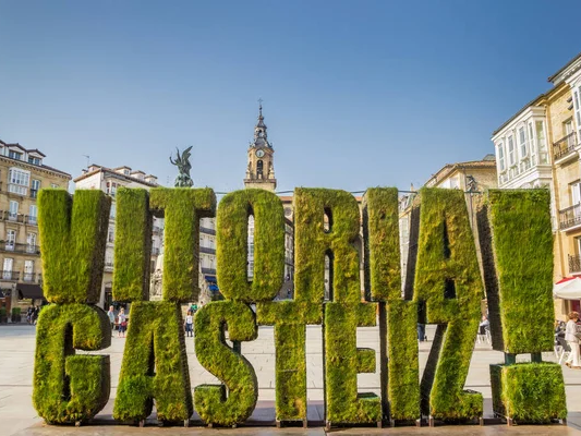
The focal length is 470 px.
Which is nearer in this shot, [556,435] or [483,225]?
[556,435]

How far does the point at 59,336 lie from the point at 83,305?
58 cm

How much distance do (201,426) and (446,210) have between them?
16.9 ft

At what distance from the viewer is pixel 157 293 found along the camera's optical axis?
94.7 feet

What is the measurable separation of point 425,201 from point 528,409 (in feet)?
11.3

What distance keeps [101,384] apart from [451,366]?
5363 millimetres

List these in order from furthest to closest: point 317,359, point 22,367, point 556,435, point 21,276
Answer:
1. point 21,276
2. point 317,359
3. point 22,367
4. point 556,435

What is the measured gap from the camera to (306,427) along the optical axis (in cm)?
705

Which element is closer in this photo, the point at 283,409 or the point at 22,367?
the point at 283,409

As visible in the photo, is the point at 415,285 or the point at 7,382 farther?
the point at 7,382

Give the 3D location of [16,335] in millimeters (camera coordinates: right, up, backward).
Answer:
(-16381, -7018, -27651)

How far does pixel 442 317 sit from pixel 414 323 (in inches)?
16.6

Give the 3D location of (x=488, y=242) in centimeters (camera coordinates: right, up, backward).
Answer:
(326, -40, -784)

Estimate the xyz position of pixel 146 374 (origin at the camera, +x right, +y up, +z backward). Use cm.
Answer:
(-221, -241, -716)

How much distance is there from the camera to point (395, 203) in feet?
25.7

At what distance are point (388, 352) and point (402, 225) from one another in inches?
2073

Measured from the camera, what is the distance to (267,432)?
22.3ft

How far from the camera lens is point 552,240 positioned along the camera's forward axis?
7.46 meters

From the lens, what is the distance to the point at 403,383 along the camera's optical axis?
7.23m

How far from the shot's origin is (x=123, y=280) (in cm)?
741

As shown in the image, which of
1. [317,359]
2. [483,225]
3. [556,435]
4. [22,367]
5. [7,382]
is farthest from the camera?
[317,359]

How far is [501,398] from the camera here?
7.35 meters

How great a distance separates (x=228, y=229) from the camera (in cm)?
763
